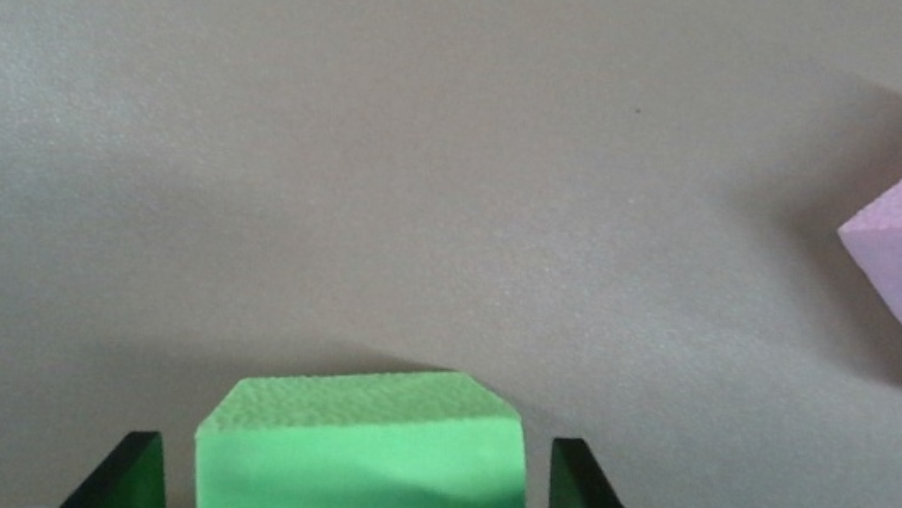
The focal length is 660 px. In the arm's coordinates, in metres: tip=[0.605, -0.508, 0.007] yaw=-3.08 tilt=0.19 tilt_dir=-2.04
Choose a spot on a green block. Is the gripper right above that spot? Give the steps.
Green block: at (362, 495)
Spot straight below the gripper: (358, 470)
Gap right in the picture ≈ 0.000 m
Gap up in the picture ≈ 0.010 m, ignoring height (the point only appears below the landing spot because of the viewpoint)
Picture right, in the arm's axes = (cos(yaw), sin(yaw)) = (cos(-3.08), sin(-3.08)) = (-0.998, -0.062)
Picture up, in the arm's axes = (-sin(yaw), cos(yaw)) = (0.062, -0.998)
Move = gap right · picture right + gap up · picture up = 0.000 · (-0.998, -0.062) + 0.010 · (0.062, -0.998) = (0.001, -0.010) m
New position = tip + move = (0.605, -0.508) + (0.001, -0.010) = (0.606, -0.518) m
Distance to move = √(0.001² + (-0.010)²) = 0.010 m
Lined up (within 0.02 m)? 0.010 < 0.02, so yes
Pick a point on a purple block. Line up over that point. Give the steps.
Purple block: at (890, 238)
Spot straight below the gripper: (358, 470)
Gap right in the picture ≈ 0.146 m
Gap up in the picture ≈ 0.055 m
Picture right, in the arm's axes = (cos(yaw), sin(yaw)) = (cos(-3.08), sin(-3.08)) = (-0.998, -0.062)
Picture up, in the arm's axes = (-sin(yaw), cos(yaw)) = (0.062, -0.998)
Move = gap right · picture right + gap up · picture up = 0.146 · (-0.998, -0.062) + 0.055 · (0.062, -0.998) = (-0.142, -0.064) m
New position = tip + move = (0.605, -0.508) + (-0.142, -0.064) = (0.463, -0.572) m
Distance to move = √((-0.142)² + (-0.064)²) = 0.156 m
Lined up to begin with (within 0.02 m)? 0.156 ≥ 0.02, so no
